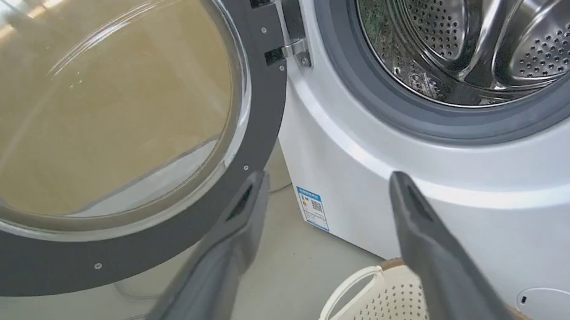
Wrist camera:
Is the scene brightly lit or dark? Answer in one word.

Bright

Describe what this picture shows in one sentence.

A gripper with two dark fingers is in front of a white front-loading washing machine with its round door open, and a pale perforated basket sits on the floor below.

From where this photo was taken, how far away is the hinge seen at (290, 17) in m? Number only.

0.425

Relative to the camera, is pixel (506, 167) farther off than pixel (193, 23)? (Y/N)

N.

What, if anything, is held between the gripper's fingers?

The gripper isn't holding anything.

